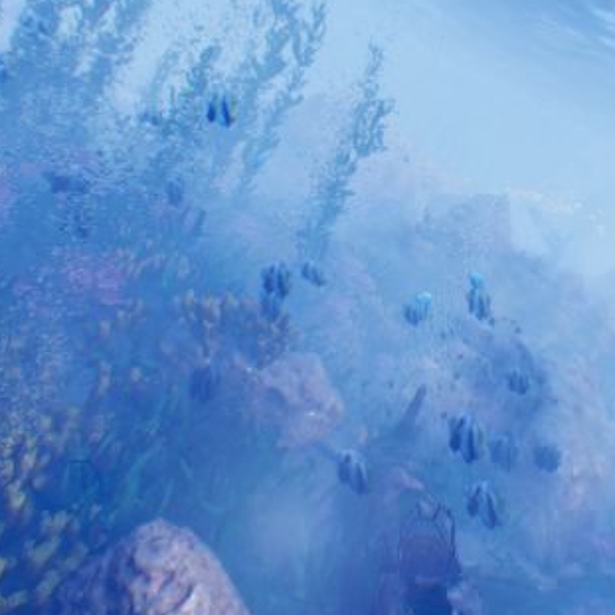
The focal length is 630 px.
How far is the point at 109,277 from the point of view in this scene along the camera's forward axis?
37.2 feet

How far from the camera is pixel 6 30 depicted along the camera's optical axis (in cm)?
3589

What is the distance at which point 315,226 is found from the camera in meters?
16.1

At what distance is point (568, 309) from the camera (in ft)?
66.9

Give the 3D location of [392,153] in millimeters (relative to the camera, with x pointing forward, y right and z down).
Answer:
(30101, 4193, -7619)

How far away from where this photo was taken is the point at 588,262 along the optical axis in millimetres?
62208

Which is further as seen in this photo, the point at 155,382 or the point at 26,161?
the point at 26,161

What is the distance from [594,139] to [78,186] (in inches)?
2391

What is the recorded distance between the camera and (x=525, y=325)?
68.8ft

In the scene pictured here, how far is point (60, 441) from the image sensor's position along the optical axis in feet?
29.1

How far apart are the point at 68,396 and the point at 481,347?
33.1 ft

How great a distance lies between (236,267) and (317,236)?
6.86 feet

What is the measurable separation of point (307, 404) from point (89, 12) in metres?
9.59

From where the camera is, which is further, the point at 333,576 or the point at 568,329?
the point at 568,329

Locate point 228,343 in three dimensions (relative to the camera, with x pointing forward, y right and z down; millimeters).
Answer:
(11111, -1179, 460)

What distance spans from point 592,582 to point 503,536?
2.71 m

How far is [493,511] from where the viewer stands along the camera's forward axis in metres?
8.20

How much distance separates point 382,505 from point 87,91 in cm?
1151

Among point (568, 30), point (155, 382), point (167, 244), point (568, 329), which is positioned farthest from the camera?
point (568, 30)

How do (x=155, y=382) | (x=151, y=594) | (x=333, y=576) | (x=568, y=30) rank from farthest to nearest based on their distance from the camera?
(x=568, y=30) > (x=155, y=382) > (x=333, y=576) > (x=151, y=594)

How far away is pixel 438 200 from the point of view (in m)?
31.2

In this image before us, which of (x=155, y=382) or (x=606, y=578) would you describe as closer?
(x=606, y=578)

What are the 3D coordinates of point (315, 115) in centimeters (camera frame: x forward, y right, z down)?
(3020, 42, -943)
